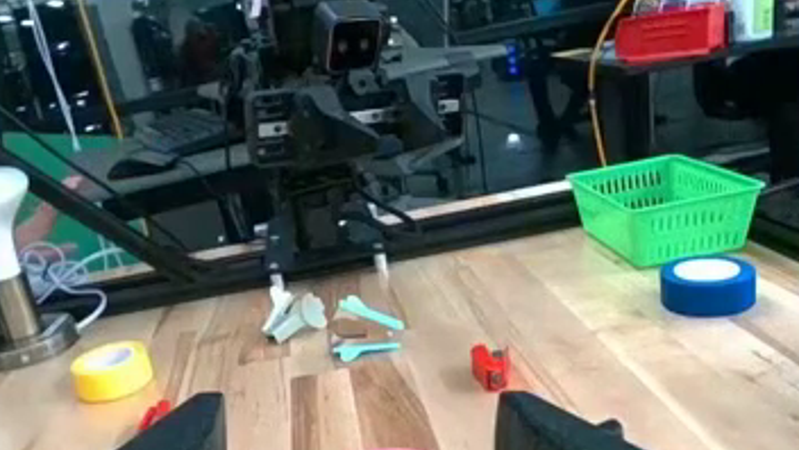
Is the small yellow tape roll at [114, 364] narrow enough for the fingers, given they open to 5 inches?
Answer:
yes
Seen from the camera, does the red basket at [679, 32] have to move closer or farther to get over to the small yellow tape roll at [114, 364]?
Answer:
closer
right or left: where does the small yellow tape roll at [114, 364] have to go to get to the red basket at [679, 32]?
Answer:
right
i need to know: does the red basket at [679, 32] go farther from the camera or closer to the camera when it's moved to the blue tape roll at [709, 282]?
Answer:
closer
